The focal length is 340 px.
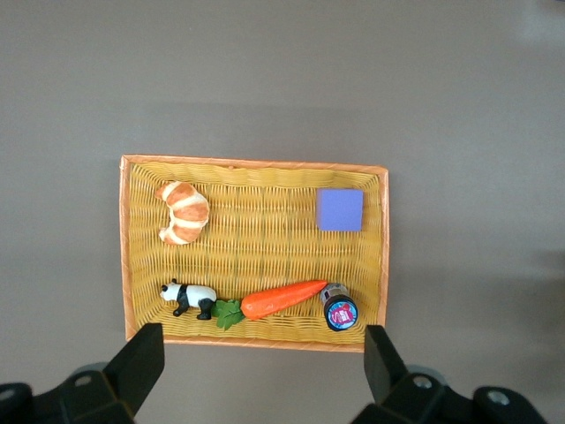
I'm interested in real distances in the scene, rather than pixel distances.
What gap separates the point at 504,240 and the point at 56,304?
0.767 meters

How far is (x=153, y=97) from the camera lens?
553 mm

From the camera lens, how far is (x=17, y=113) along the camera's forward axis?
1.811ft

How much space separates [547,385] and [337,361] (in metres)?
0.370

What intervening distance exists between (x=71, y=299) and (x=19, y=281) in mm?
90

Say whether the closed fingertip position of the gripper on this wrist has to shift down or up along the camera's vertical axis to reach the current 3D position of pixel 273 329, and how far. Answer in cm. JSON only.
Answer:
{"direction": "down", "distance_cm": 11.8}

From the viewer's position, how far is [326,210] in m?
0.500

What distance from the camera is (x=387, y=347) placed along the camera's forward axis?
0.420ft

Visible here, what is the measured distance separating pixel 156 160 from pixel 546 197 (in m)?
0.632

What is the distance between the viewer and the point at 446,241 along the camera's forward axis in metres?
0.574

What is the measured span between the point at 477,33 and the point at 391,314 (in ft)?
1.581

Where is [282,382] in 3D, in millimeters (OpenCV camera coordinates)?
(-6, 288, 590)

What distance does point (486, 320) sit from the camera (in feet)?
1.917

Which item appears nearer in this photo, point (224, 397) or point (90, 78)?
point (90, 78)

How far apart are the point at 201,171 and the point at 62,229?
264 millimetres

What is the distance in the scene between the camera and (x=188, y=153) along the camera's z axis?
560 millimetres

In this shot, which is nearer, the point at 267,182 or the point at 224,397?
the point at 267,182

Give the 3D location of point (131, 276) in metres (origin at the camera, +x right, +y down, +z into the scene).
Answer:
(-0.234, 0.093, 0.516)

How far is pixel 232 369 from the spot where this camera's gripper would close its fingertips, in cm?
47.7

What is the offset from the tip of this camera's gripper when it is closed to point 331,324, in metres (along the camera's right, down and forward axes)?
(0.077, 0.094, 0.326)

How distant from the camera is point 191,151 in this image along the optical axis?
1.836ft

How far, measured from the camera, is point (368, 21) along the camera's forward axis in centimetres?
54.6

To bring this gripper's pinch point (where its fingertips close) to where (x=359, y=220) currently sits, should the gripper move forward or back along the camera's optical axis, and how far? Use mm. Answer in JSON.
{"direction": "forward", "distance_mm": 338}

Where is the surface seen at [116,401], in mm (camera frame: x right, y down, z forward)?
(-44, 49, 89)
